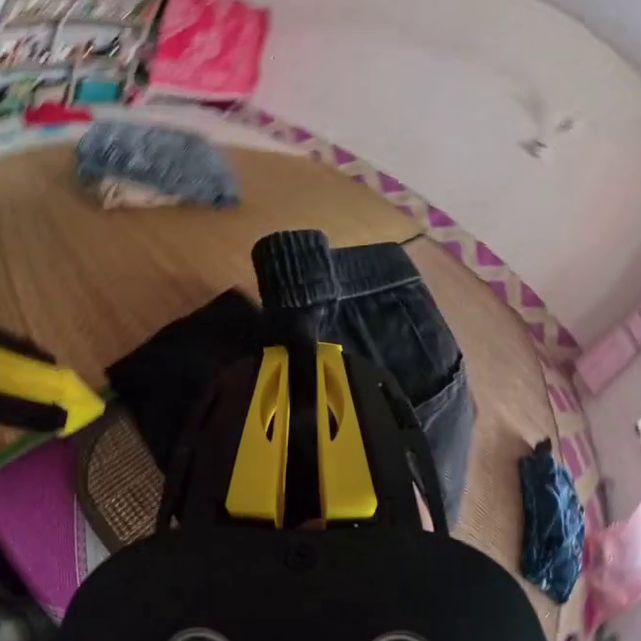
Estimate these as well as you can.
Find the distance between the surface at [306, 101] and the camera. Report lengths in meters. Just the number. 1.901
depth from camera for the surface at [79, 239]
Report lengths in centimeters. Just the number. 39.0
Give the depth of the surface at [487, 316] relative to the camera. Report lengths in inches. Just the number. 46.6
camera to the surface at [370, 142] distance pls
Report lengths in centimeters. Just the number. 182.3
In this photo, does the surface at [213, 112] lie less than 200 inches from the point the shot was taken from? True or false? true
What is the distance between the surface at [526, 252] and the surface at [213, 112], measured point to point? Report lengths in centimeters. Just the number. 279.6
